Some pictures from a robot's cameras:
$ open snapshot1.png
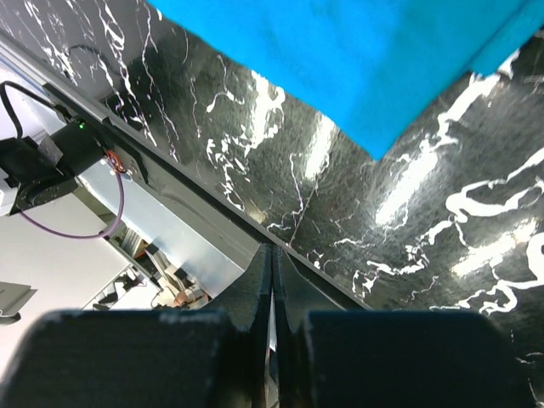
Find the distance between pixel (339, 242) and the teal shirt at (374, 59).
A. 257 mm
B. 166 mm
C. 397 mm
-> B
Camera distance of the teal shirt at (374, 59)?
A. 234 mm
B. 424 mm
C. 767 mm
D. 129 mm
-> D
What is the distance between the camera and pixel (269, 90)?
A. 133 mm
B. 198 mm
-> B
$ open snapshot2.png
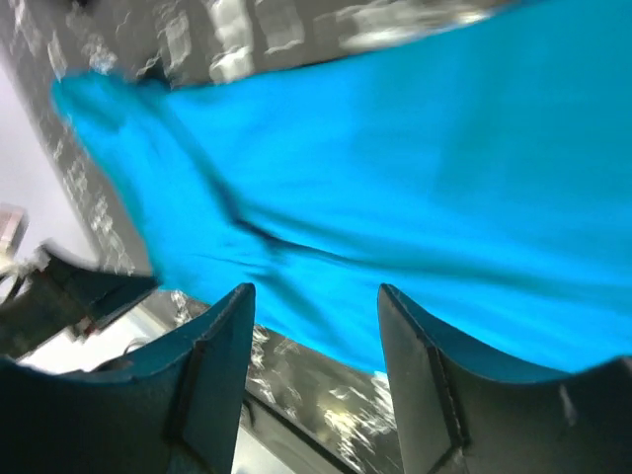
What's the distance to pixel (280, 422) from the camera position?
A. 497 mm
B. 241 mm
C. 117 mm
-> A
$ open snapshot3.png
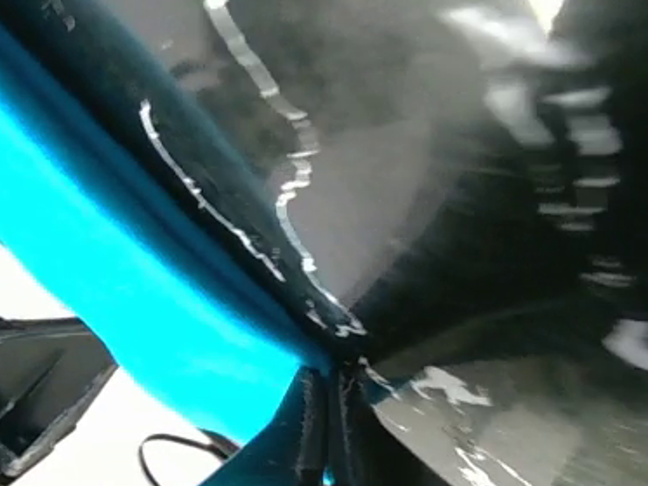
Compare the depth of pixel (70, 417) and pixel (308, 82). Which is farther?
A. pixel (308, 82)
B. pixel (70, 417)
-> B
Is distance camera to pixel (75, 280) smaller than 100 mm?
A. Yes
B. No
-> B
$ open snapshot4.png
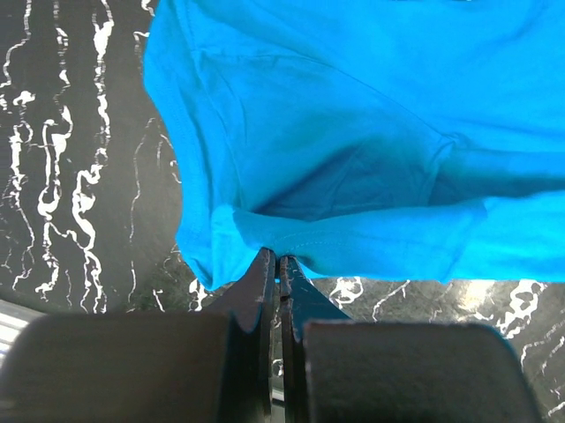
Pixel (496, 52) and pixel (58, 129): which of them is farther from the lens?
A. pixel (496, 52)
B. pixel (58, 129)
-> B
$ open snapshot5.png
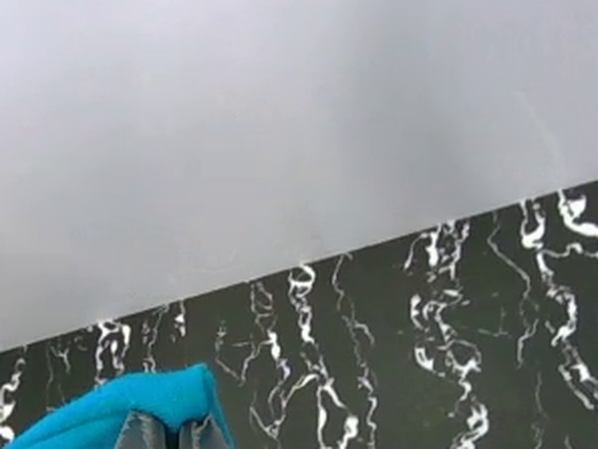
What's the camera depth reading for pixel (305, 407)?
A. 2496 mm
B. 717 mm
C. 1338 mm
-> B
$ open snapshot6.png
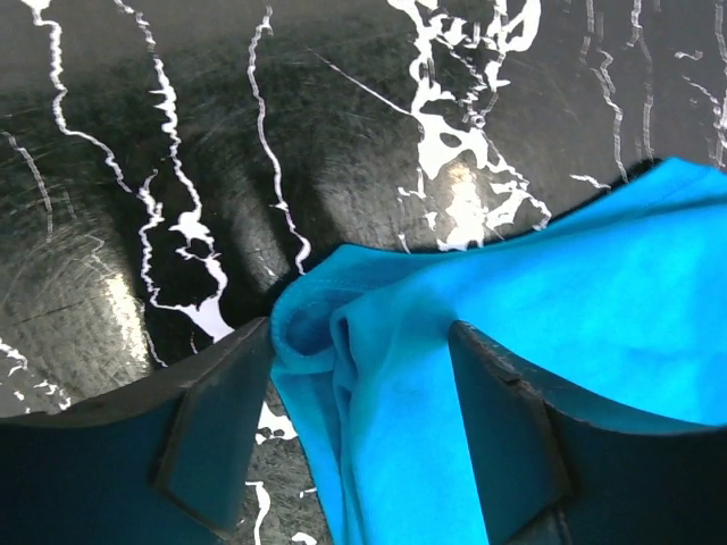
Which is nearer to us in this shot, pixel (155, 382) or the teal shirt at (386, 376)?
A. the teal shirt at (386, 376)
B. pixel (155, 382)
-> B
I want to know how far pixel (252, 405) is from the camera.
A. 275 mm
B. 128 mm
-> B
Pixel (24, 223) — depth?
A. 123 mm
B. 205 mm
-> A
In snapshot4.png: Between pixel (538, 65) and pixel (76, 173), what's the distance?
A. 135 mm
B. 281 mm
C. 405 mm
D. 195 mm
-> C
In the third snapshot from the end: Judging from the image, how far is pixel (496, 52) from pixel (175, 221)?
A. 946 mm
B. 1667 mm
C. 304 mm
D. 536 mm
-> C
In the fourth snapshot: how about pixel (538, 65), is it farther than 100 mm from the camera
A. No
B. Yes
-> B
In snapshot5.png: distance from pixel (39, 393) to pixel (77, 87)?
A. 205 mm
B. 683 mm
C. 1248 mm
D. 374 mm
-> D
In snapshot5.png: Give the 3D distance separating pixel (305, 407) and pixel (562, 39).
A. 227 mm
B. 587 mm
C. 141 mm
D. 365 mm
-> D
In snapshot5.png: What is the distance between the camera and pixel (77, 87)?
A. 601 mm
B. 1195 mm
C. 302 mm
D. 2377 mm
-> A
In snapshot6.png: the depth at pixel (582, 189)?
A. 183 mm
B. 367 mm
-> A
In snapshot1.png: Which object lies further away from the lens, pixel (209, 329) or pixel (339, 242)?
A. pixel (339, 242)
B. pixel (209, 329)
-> A
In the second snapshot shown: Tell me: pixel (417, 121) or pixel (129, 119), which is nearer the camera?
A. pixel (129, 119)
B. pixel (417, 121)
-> B
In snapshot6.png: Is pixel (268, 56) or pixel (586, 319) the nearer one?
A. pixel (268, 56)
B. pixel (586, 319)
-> A
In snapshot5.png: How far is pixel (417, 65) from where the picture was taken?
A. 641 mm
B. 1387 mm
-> A
